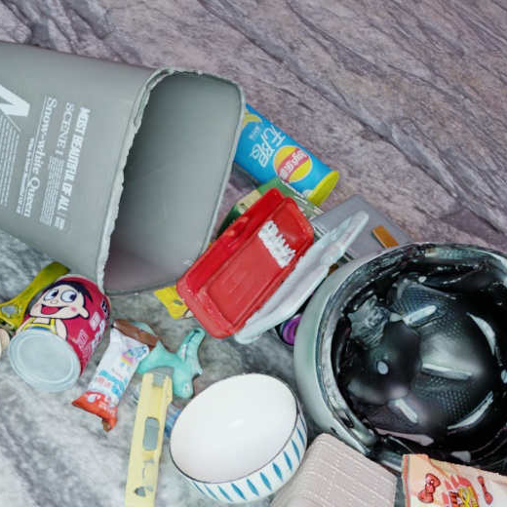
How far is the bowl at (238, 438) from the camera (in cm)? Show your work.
Edges: (169, 440), (306, 440)
Actual span: about 11.7 cm
Apparent span = 306 - 169 = 137 px
Focal length: about 890 px
Distance from the camera = focal length * actual span / apparent span = 890 * 11.7 / 137 = 76.0 cm
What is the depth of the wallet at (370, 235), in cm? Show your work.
Edges: (310, 220), (411, 241)
Actual span: about 11.5 cm
Apparent span = sqrt((411 - 310)^2 + (241 - 220)^2) = 103 px
Distance from the camera = focal length * actual span / apparent span = 890 * 11.5 / 103 = 99.4 cm
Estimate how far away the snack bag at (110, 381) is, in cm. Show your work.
Edges: (141, 323), (94, 414)
Actual span: about 9.0 cm
Apparent span = sqrt((141 - 94)^2 + (414 - 323)^2) = 102 px
Distance from the camera = focal length * actual span / apparent span = 890 * 9.0 / 102 = 78.5 cm
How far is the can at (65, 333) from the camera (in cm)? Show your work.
Edges: (89, 279), (29, 384)
Actual span: about 10.6 cm
Apparent span = sqrt((89 - 29)^2 + (384 - 279)^2) = 121 px
Distance from the camera = focal length * actual span / apparent span = 890 * 10.6 / 121 = 78.0 cm
